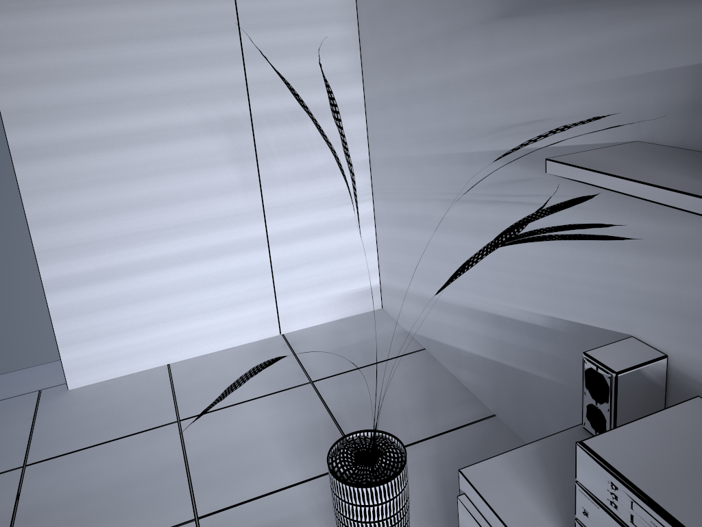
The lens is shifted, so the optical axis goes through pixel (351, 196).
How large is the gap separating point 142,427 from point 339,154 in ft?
5.17

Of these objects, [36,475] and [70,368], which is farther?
[70,368]

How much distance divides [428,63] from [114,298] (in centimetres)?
184

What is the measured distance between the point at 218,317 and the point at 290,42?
144cm

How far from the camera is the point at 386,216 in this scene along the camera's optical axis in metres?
3.16

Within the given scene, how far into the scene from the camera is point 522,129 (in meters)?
1.94

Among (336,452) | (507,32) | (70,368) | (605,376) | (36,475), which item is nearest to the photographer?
(605,376)

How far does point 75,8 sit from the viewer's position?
2591 mm

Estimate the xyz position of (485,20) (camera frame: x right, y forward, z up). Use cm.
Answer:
(45, 203, 59)

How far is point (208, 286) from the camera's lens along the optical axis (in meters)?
3.07

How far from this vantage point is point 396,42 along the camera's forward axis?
269cm

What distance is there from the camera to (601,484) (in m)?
1.14

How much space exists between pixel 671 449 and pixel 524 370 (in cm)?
105

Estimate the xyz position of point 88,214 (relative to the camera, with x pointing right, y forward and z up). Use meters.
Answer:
(-1.21, 2.79, -0.08)

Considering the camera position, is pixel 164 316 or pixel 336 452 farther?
pixel 164 316

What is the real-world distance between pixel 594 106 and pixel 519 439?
4.40 feet

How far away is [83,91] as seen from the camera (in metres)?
2.67

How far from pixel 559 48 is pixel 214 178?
5.92ft

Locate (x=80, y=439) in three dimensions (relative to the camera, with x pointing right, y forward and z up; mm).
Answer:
(-1139, 2546, -1024)

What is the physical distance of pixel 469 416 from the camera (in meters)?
2.46

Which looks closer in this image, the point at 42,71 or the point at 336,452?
the point at 336,452

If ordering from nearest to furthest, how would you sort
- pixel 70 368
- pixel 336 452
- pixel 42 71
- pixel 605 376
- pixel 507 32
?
1. pixel 605 376
2. pixel 336 452
3. pixel 507 32
4. pixel 42 71
5. pixel 70 368

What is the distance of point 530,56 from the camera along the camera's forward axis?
1846mm
